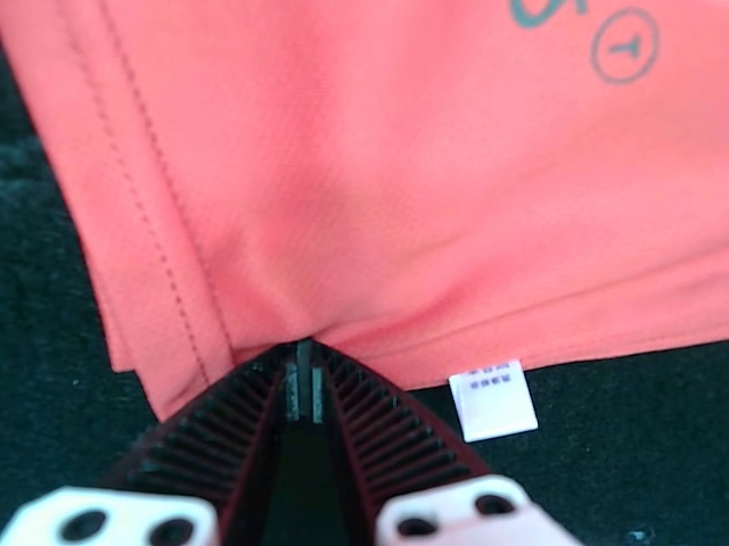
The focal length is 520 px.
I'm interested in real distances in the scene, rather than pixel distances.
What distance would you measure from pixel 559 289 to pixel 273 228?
2.74 inches

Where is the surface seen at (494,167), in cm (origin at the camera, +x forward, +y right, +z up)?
(11.0, 3.0, 2.1)

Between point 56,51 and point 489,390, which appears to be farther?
point 489,390

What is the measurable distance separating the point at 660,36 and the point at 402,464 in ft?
0.33

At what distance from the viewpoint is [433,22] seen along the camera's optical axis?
0.325ft

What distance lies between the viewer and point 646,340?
5.24 inches

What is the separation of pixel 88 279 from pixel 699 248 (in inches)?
5.58

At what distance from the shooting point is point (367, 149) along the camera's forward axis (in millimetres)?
103

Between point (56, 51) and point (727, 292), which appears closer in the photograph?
point (56, 51)

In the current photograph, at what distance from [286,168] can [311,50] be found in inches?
0.89

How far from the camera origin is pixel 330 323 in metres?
0.12

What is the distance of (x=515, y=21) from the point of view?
10.1 cm

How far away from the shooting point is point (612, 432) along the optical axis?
0.477 feet

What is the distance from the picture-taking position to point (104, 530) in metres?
0.07

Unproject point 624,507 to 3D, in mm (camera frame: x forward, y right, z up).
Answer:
(154, 81, -72)

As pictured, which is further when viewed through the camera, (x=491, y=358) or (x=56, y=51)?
(x=491, y=358)

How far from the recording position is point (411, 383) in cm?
12.9

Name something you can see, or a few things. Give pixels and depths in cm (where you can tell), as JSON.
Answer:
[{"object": "white care tag", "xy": [493, 400]}, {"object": "black table cover", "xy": [639, 456], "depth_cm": 14.8}]
